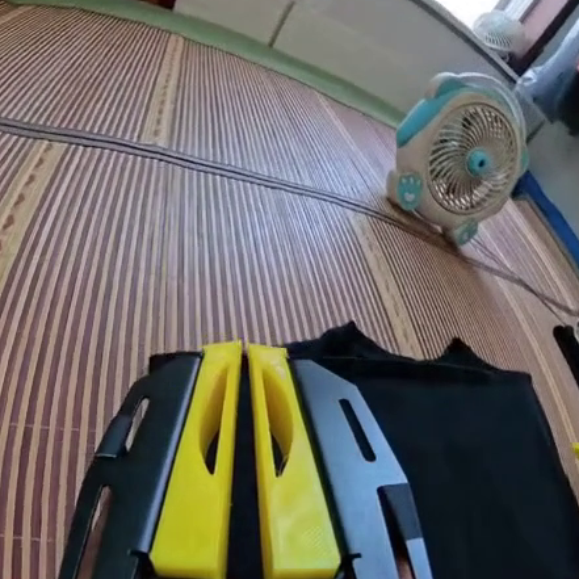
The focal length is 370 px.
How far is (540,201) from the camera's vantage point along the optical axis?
6.203ft

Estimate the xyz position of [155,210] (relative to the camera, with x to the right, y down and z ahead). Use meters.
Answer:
(-0.172, -0.108, 0.464)

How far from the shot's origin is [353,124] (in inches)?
47.36

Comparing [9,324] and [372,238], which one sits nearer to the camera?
[9,324]

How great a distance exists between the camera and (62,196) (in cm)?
40.9

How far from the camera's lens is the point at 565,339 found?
922 mm

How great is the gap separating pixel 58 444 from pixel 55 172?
371 millimetres

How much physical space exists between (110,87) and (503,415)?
0.94 meters

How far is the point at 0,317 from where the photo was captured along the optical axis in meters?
0.28

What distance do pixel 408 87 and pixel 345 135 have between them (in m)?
1.06

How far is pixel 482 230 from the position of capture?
1149mm

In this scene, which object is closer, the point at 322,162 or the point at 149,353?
the point at 149,353

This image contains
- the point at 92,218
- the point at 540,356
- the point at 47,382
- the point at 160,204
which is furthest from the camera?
the point at 540,356

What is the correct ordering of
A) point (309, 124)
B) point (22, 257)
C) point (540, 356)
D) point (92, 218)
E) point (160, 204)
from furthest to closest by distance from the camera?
point (309, 124) → point (540, 356) → point (160, 204) → point (92, 218) → point (22, 257)

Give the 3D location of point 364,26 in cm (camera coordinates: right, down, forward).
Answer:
(38.8, -124.5, 153.5)

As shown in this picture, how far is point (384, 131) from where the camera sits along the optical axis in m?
1.34

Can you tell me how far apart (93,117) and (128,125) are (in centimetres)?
6.2

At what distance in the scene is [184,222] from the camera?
1.563 feet

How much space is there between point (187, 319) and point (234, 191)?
10.85 inches

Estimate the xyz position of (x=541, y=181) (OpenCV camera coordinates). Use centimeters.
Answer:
(155.2, -69.9, 198.9)

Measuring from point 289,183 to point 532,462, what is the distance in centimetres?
65.4

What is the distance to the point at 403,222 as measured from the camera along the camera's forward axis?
81.5 cm
